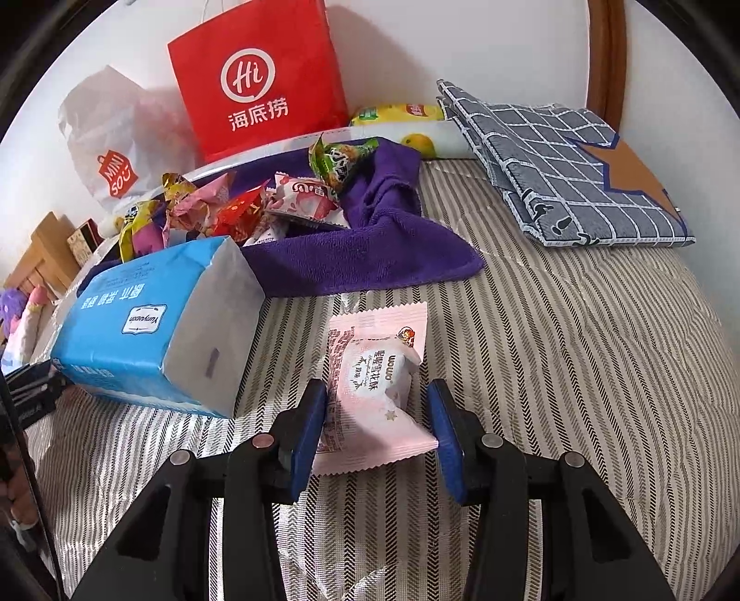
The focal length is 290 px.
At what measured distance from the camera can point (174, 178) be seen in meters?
0.256

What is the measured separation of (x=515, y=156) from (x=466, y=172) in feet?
0.298

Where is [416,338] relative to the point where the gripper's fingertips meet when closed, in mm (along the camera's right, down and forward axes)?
(18, -25, 4)

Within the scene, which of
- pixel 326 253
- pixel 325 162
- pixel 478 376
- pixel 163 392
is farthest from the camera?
pixel 325 162

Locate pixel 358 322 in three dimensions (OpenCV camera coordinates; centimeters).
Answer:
(-0.9, 0.4, 14.6)

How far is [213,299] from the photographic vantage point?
0.122m

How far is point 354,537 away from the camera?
8.5 centimetres

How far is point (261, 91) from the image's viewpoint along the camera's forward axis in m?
0.267

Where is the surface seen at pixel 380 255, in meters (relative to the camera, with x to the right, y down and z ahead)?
(0.003, -0.033, 0.156)

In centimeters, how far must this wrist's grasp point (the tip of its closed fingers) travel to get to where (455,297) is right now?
7.1

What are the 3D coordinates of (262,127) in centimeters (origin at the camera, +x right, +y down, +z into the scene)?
(-15.7, -25.8, 31.0)

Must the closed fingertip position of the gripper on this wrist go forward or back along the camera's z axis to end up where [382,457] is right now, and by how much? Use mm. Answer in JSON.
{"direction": "back", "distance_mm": 32}

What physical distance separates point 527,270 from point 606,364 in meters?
0.080

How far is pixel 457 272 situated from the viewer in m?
0.166

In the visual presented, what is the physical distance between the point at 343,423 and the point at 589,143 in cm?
41.9

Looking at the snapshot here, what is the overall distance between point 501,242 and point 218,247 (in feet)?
0.598

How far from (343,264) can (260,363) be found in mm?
72

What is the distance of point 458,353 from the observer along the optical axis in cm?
13.5

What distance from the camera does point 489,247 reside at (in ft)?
0.608

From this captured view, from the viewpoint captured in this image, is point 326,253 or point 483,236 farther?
point 483,236

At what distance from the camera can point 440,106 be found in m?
0.351

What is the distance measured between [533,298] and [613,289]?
0.073 metres

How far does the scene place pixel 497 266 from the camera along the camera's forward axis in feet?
0.565

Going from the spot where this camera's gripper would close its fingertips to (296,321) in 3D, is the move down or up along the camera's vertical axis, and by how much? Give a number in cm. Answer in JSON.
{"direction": "up", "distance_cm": 3.3}

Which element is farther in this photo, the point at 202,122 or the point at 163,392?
the point at 202,122

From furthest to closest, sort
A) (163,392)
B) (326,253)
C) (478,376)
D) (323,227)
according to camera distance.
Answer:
(323,227) → (326,253) → (478,376) → (163,392)
